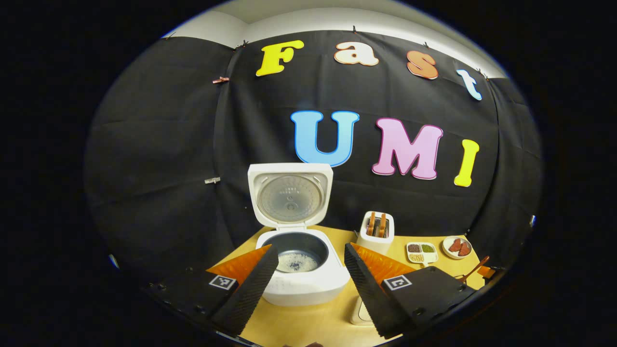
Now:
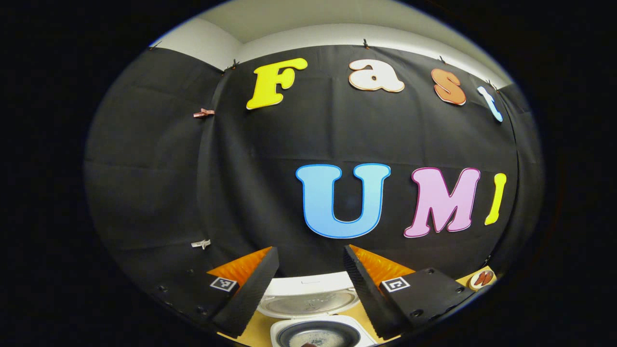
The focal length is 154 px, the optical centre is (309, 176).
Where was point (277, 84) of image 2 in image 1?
[280, 58]
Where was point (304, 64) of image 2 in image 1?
[302, 45]
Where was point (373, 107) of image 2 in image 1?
[351, 74]
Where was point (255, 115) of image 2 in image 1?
[262, 80]
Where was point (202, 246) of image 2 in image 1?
[214, 182]
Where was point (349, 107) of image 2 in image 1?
[332, 74]
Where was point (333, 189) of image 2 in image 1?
[317, 128]
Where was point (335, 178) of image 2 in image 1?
[318, 119]
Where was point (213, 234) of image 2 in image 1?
[223, 172]
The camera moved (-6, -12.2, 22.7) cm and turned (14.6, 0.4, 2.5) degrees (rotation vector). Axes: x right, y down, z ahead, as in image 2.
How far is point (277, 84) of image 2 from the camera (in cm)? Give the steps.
Match in image 1: (280, 58)
Lens distortion: too large to triangulate
Estimated depth ≈ 57.9 cm
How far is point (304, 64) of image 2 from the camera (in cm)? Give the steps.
Match in image 1: (302, 45)
Lens distortion: too large to triangulate
Estimated depth ≈ 55.0 cm
